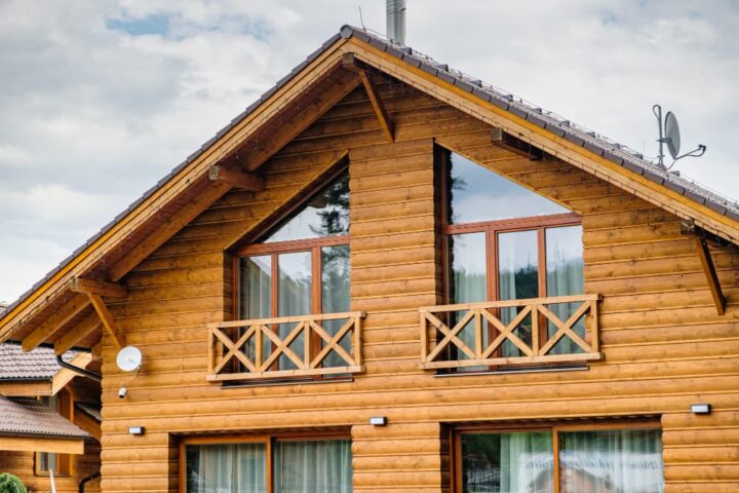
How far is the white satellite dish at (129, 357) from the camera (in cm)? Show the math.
Edges: (115, 358), (142, 358)
True size: about 29.8 cm
Size in the image = 142 - 115 = 27 px
Focal length: about 1320 px
Depth = focal length * true size / size in the image = 1320 * 29.8 / 27 = 1456.9 cm
